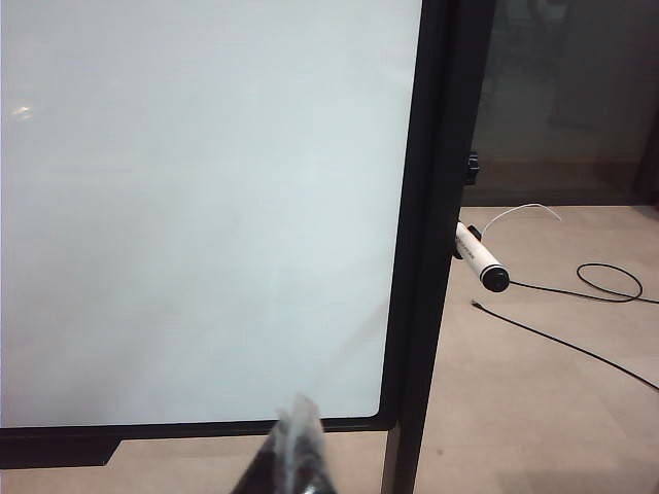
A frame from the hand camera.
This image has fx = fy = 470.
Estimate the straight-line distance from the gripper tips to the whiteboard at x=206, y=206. approximately 0.227 meters
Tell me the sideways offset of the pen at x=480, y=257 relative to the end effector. right by 0.092 meters
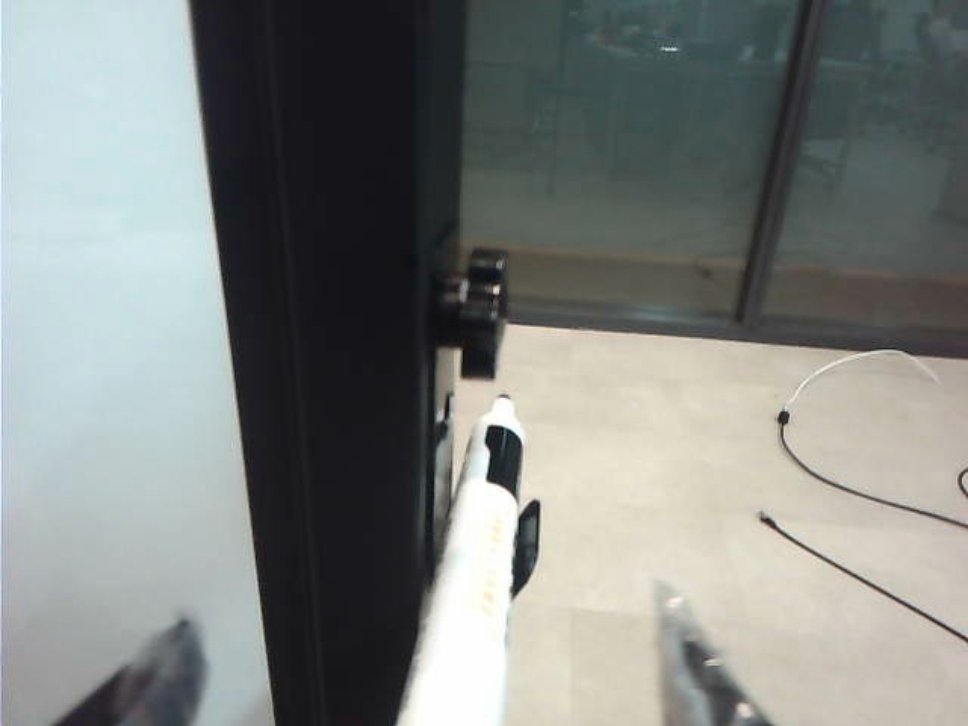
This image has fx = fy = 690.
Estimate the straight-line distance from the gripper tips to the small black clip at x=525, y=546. approximately 0.043 meters
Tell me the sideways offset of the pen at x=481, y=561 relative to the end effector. right by 0.006 meters
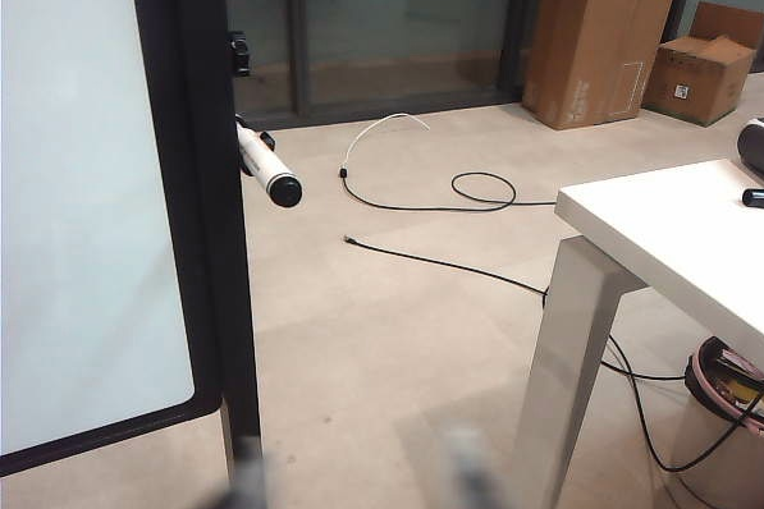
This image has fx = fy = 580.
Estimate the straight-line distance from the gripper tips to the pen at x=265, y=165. approximately 0.203 meters
